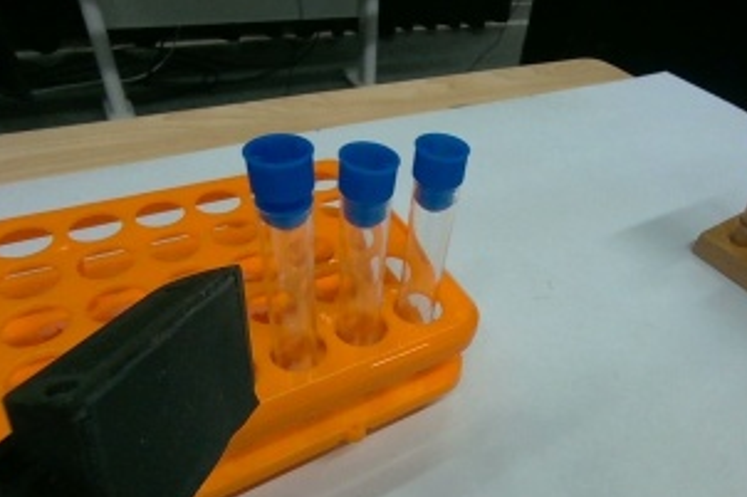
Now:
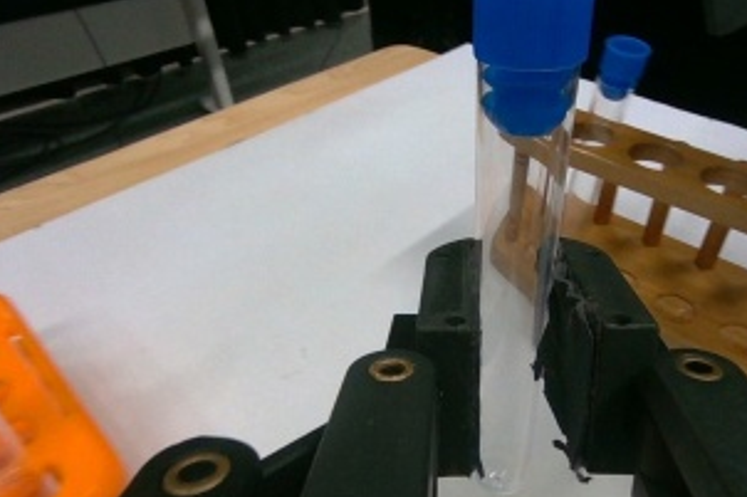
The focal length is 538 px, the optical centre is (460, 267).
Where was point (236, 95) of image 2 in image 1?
[378, 73]
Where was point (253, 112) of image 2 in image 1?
[472, 84]
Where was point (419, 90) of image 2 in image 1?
[625, 101]
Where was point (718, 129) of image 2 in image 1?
out of view
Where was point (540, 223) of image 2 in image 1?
moved
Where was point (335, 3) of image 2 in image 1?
[483, 11]
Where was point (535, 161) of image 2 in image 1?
moved
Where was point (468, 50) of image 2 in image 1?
[667, 77]
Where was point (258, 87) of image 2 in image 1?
[398, 71]
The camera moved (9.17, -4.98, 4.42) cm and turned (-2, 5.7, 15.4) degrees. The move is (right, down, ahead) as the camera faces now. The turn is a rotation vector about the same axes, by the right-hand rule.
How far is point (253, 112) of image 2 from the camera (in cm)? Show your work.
Same point in image 1: (472, 84)
Lens distortion: small
Corrected for the turn = (472, 84) rotated by (2, -5.7, -15.4) degrees = (366, 72)
Shift in x = 366 − 253 = 113 px
Pixels from centre = 366 − 460 = -94 px
Depth = (focal length × move right − pixels from centre × move ahead) ÷ shift = (538 × 9.17 − (-94) × 4.42) ÷ 113 = (4933.46 − (-415.48)) ÷ 113 = 5348.94 ÷ 113 = 47.3 cm
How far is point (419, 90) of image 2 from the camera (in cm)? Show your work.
Same point in image 1: (625, 101)
Lens distortion: small
Corrected for the turn = (625, 101) rotated by (2, -5.7, -15.4) degrees = (519, 53)
Shift in x = 519 − 419 = 100 px
Pixels from centre = 519 − 460 = 59 px
Depth = (focal length × move right − pixels from centre × move ahead) ÷ shift = (538 × 9.17 − 59 × 4.42) ÷ 100 = (4933.46 − 260.78) ÷ 100 = 4672.68 ÷ 100 = 46.7 cm
